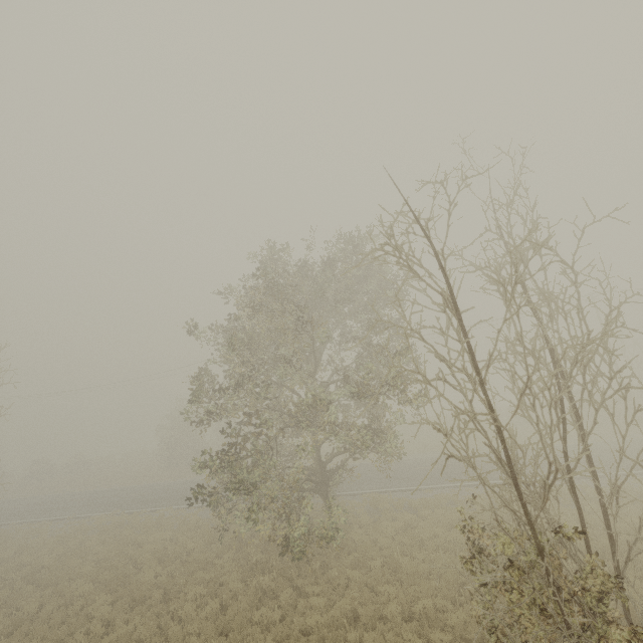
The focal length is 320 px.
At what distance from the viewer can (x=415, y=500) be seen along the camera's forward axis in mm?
16953

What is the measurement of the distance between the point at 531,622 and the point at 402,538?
9.43 meters

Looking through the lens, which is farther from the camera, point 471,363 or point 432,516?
point 432,516

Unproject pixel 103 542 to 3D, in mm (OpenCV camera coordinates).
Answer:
(-11924, 12090, 17625)

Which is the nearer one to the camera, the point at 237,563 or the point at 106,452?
the point at 237,563

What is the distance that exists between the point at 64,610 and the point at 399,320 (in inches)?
716

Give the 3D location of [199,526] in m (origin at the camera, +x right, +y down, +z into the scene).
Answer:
(-7.03, 11.83, 18.52)

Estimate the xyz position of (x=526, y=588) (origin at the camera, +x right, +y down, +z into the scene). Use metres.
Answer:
(2.60, 3.37, 4.06)

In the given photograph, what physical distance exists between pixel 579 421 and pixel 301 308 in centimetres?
841

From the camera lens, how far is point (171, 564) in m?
14.2

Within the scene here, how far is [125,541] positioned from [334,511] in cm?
1324

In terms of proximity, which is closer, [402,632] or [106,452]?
[402,632]

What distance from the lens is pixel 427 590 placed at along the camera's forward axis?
1030 cm

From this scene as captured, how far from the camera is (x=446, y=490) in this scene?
18.9 metres

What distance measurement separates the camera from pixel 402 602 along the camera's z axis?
32.3ft

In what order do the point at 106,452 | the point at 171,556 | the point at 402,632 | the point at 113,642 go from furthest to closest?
1. the point at 106,452
2. the point at 171,556
3. the point at 113,642
4. the point at 402,632

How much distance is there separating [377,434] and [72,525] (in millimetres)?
22056

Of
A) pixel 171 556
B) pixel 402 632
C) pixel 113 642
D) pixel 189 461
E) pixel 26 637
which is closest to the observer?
pixel 402 632

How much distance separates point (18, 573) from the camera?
15.8 m

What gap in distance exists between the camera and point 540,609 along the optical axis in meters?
4.91

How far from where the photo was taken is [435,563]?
39.2 ft
